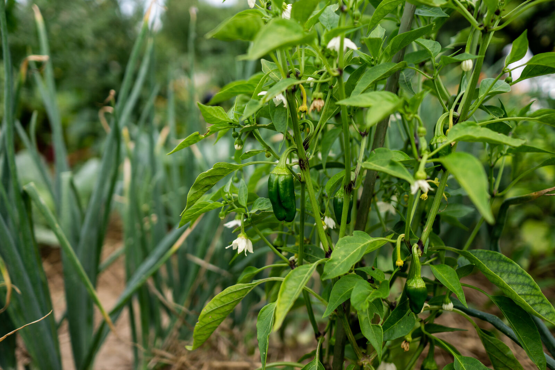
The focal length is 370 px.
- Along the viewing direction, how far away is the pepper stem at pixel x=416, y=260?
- approx. 298mm
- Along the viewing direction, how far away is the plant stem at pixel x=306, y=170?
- approx. 334mm
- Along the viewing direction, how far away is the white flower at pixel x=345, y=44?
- approx. 297mm
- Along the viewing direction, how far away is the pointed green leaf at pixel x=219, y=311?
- approx. 354mm
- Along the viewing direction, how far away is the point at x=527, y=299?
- approx. 306mm
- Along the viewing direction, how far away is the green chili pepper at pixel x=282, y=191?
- approx. 318mm
